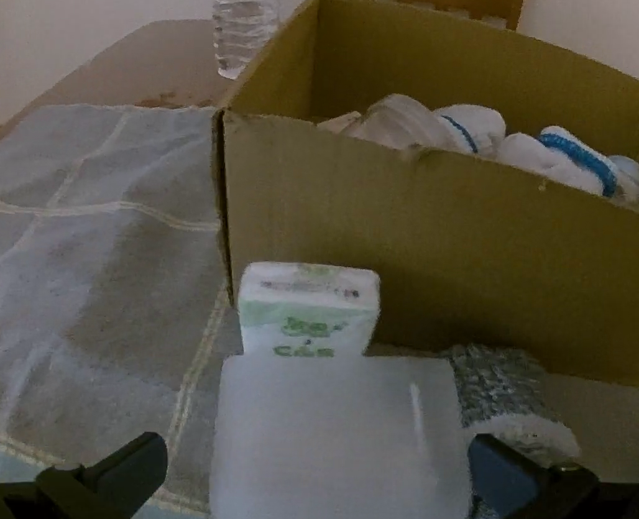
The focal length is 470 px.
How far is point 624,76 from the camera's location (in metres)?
0.28

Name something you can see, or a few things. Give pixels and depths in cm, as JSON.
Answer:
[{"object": "white container", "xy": [336, 439], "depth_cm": 13.7}]

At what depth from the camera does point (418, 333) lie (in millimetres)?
191

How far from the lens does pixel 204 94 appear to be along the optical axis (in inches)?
15.47

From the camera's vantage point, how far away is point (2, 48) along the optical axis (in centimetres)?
111.9

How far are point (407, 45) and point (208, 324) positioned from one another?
0.770ft

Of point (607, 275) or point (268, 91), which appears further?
point (268, 91)

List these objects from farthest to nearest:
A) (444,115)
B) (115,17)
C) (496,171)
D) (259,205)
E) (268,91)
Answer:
(115,17), (444,115), (268,91), (259,205), (496,171)

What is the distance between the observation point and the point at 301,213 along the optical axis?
6.20 inches

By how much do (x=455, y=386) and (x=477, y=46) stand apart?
0.825 feet

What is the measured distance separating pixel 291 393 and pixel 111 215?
0.552ft

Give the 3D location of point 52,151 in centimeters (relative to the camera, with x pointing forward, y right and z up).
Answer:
(31.2, -20.5, 9.1)

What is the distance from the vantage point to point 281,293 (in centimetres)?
14.7

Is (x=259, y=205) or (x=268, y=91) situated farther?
(x=268, y=91)

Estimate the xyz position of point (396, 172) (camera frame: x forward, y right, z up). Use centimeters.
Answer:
(13.9, 2.3, 2.7)

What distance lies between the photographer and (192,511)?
0.15m

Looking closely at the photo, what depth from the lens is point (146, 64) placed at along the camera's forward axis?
453mm

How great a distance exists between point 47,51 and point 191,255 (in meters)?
1.33
